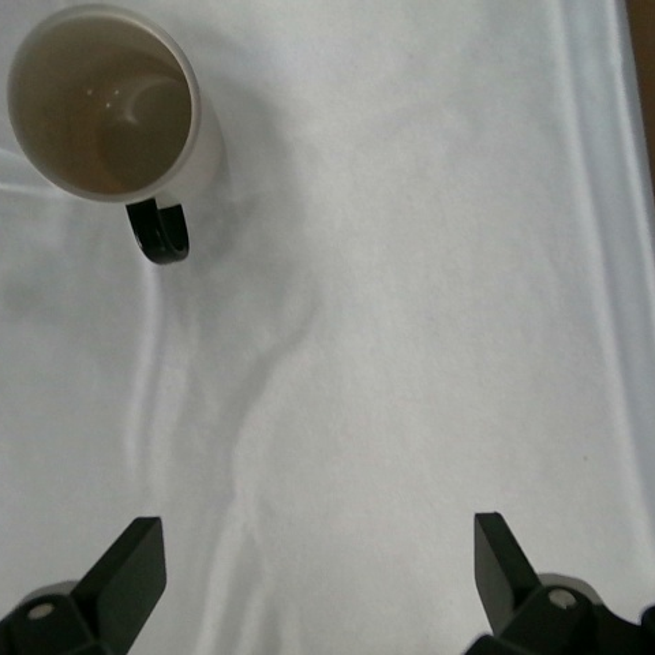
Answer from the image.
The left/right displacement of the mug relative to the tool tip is 14.3 cm to the left.
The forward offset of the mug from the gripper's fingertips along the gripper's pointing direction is 19.4 cm.
